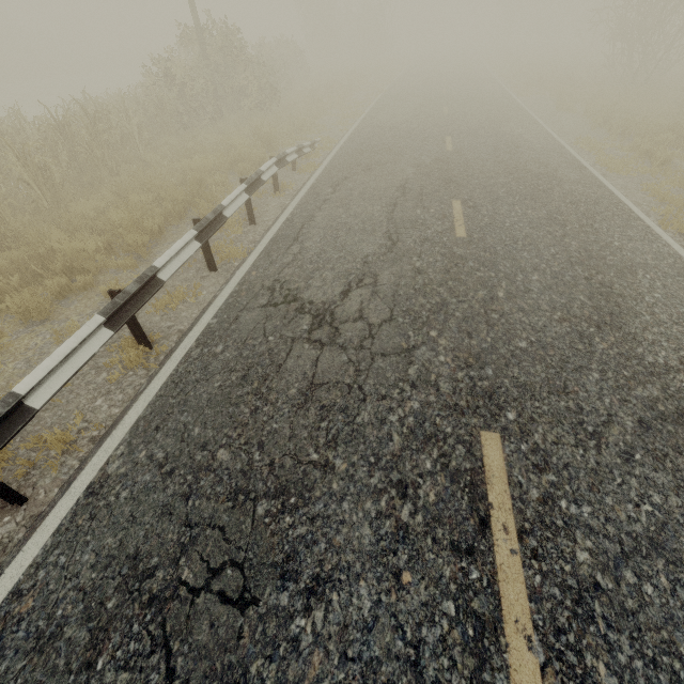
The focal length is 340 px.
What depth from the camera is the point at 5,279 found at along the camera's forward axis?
18.4 ft

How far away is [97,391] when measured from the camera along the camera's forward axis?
4.11m

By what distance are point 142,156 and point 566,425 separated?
43.1 feet

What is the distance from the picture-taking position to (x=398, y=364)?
12.8 feet

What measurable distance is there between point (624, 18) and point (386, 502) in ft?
88.7

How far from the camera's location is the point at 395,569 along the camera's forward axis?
7.98 feet

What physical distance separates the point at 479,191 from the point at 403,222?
96.1 inches

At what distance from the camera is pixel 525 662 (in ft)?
6.73

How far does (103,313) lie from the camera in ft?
11.7

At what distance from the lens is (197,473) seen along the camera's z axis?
3074 millimetres

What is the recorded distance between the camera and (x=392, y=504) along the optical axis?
276cm

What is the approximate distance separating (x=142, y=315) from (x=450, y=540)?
505 centimetres

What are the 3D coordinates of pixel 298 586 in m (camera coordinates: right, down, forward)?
(-0.30, 1.70, 2.39)

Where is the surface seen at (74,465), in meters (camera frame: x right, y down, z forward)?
(-2.64, 1.22, 3.38)

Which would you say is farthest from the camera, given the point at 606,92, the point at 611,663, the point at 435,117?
the point at 606,92

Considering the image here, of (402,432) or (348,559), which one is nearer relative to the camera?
(348,559)

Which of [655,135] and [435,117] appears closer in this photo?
[655,135]

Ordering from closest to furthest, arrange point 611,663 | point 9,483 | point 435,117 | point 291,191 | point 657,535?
point 611,663
point 657,535
point 9,483
point 291,191
point 435,117

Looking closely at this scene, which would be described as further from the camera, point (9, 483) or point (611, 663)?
point (9, 483)

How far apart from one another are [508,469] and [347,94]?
2406cm

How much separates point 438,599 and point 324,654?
81cm

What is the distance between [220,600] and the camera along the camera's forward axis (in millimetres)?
2361
